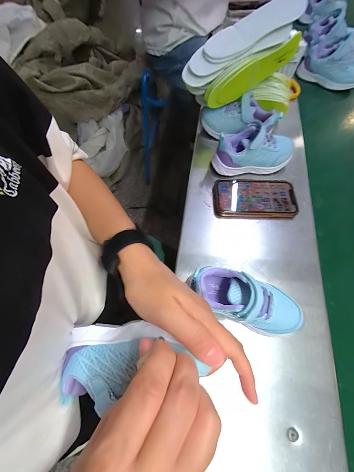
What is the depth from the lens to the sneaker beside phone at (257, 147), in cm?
39.1
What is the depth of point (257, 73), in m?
0.36
